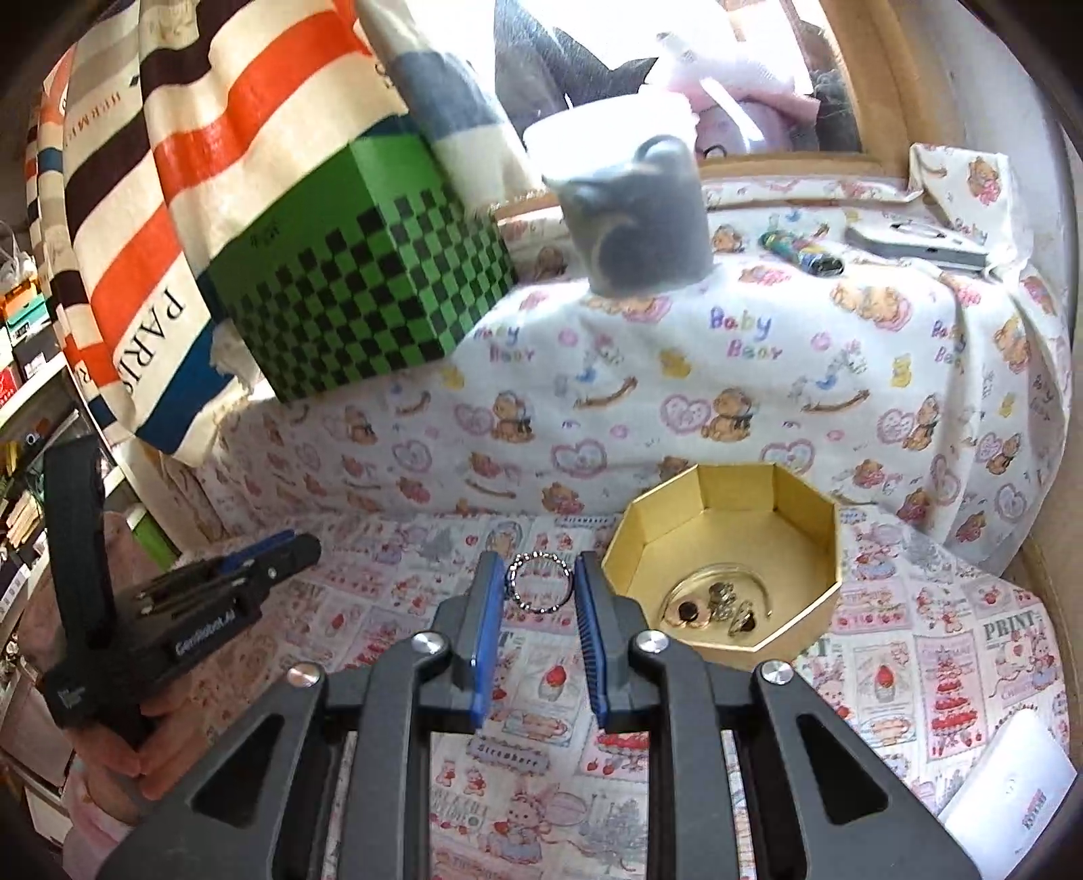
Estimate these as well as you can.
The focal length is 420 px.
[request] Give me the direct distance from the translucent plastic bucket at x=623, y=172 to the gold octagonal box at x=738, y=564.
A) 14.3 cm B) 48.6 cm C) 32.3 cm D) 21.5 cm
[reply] D
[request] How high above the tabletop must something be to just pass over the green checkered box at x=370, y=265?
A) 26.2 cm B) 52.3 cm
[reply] A
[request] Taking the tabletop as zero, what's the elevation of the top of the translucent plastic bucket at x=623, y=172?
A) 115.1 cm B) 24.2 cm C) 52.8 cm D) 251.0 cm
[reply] B
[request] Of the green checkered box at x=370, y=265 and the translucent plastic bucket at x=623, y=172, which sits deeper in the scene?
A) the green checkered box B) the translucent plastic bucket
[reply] A
